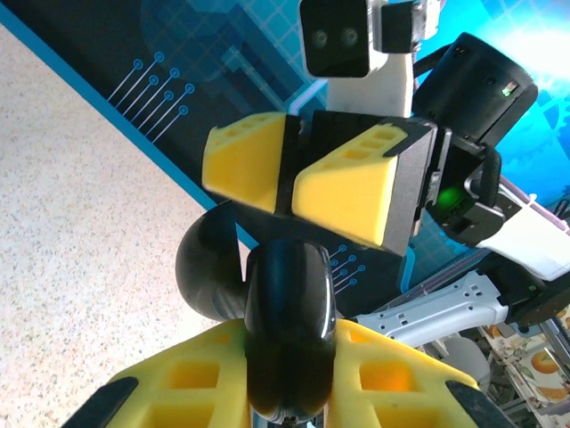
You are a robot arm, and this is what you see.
1. What's the range from the camera to the black charging case @ (289, 339)?
A. 6.5cm B. 20.4cm C. 11.5cm D. 36.3cm
A
2. which of the surface at (210, 106) and the surface at (19, 251) does the camera see from farther away
A. the surface at (19, 251) B. the surface at (210, 106)
B
3. Estimate how far from the lens the surface at (407, 133) is.
A. 24.0cm B. 38.9cm C. 14.8cm D. 63.2cm
C
4. Which sits closer to the camera, the surface at (85, 365) or the surface at (176, 41), in this frame?
A. the surface at (85, 365) B. the surface at (176, 41)
A
5. What's the depth to the surface at (554, 114)?
A. 39.3cm B. 63.8cm
B
